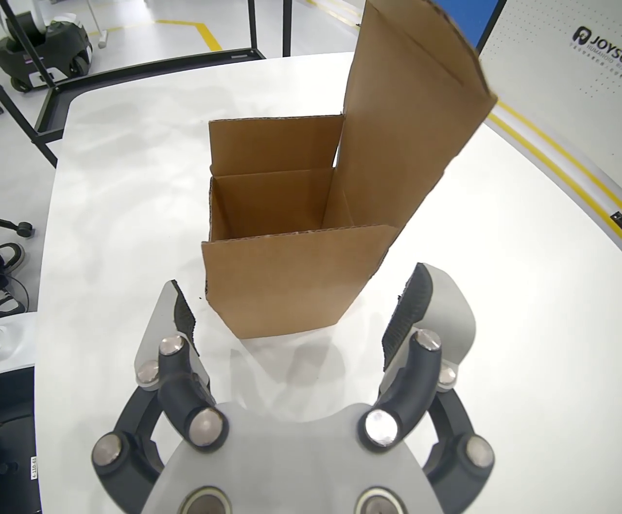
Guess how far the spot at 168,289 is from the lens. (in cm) around 10.2 cm
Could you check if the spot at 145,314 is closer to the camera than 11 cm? no
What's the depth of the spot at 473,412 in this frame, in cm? around 16.6 cm
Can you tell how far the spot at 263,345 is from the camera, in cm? around 18.1 cm
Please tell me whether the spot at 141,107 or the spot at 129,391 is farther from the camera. the spot at 141,107
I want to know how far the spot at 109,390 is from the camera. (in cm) around 16.1 cm
